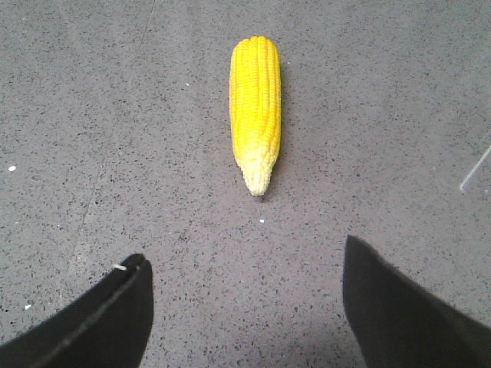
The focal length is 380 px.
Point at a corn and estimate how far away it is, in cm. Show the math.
Position in the image: (255, 97)
Edge pixels: (230, 116), (280, 116)
Size in pixels = 280 - 230 = 50 px
True size ~ 4.6 cm
Distance = focal length * true size / size in pixels = 380 * 4.6 / 50 = 35.0 cm
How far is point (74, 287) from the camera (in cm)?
28.5
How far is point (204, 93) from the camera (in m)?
0.408
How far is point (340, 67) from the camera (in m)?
0.438
